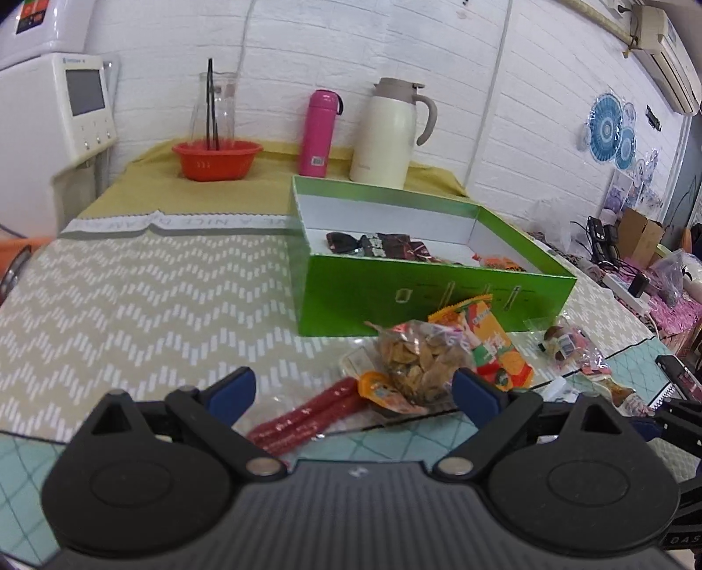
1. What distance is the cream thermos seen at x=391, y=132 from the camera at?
0.651 m
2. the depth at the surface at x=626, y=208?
1.198 m
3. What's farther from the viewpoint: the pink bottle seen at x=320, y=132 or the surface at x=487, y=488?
the pink bottle seen at x=320, y=132
